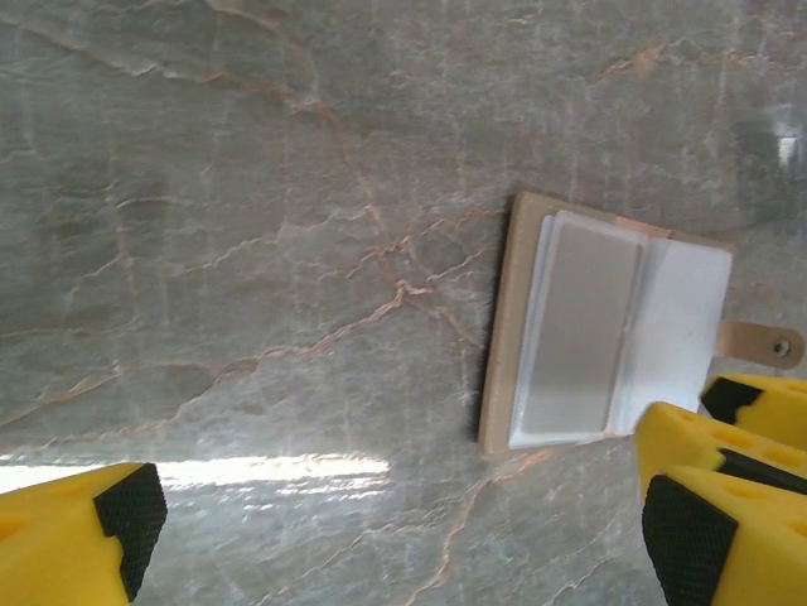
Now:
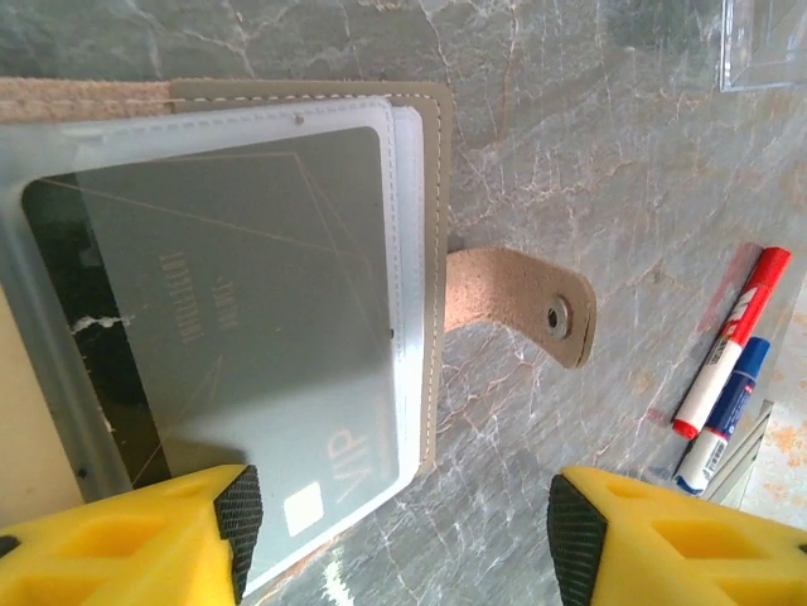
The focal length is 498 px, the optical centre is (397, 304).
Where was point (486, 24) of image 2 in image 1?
[704, 192]
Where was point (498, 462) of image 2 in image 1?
hidden
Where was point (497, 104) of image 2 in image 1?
[703, 228]
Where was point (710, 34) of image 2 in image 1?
out of view
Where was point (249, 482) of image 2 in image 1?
on the gripper
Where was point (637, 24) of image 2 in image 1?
[772, 208]
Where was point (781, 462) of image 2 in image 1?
out of view
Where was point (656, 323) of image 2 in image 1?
hidden
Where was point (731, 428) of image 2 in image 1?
out of view
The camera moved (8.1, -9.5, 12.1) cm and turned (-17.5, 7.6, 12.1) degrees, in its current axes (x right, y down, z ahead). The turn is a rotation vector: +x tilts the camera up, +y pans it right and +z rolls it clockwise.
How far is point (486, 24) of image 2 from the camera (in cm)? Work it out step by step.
Same point in image 1: (704, 192)
Lens distortion: small
Without the rotation = (704, 192) rotated by (17.5, -7.6, -12.1) degrees = (607, -33)
Shift in x = 607 - 486 = 121 px
Pixels from centre = 607 - 397 = 210 px
Depth = (focal length × move right - pixels from centre × move ahead) / shift = (498 × 8.1 - 210 × 12.1) / 121 = (4033.8 - 2541) / 121 = 1492.8 / 121 = 12.3 cm
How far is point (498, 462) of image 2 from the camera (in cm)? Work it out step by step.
Same point in image 1: hidden, so can't triangulate
Depth ≈ 18.0 cm
